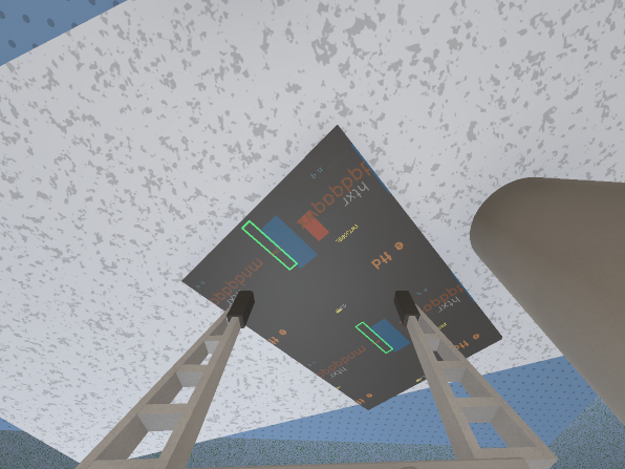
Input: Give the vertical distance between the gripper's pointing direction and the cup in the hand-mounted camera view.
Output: Up: 1.4 inches.
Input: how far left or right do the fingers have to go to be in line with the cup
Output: Right: 3.0 inches.
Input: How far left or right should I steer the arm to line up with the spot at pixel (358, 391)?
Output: Right: 0.9 inches.
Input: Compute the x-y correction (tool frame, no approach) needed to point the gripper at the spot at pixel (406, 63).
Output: Right: 1.5 inches, up: 3.9 inches.
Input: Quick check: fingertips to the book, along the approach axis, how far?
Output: 0.8 inches.
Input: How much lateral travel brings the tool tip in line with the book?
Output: Right: 0.4 inches.
